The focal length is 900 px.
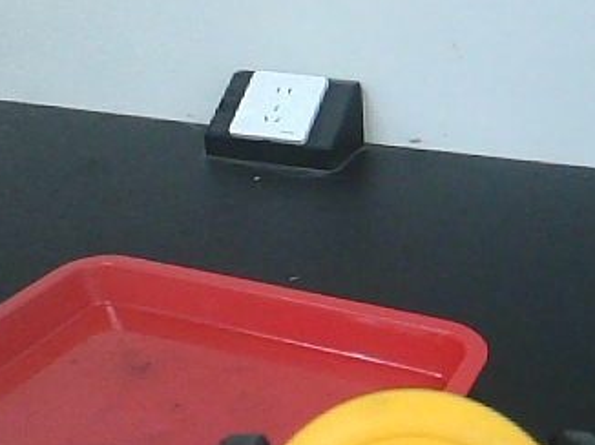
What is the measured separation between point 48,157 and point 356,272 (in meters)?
0.428

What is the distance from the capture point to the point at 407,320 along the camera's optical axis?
59.5cm

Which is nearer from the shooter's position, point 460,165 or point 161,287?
point 161,287

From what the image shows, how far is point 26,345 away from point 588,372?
38.4 centimetres

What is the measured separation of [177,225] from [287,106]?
0.204m

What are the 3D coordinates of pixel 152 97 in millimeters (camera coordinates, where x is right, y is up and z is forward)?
(-166, 145, 1095)

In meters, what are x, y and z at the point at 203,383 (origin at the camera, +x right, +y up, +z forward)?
(-0.061, -0.106, 0.595)

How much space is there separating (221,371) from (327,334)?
7.5cm

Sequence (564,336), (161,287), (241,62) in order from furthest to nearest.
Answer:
(241,62) > (161,287) > (564,336)

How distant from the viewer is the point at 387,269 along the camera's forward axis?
727mm

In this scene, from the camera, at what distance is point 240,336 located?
2.114 ft

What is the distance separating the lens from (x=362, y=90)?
38.32 inches

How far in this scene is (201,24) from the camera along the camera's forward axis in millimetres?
1028

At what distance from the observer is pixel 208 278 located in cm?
66.7

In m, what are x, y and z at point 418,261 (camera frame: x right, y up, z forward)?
(0.100, -0.032, 0.736)

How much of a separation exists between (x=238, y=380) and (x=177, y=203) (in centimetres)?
31.0

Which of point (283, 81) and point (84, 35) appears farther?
point (84, 35)

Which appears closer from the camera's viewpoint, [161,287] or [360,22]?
[161,287]

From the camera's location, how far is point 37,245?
810 mm

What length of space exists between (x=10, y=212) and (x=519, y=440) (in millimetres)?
817

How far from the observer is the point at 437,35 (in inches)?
35.94

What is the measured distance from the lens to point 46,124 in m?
1.101

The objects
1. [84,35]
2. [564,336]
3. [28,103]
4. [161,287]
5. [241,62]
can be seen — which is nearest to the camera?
[564,336]
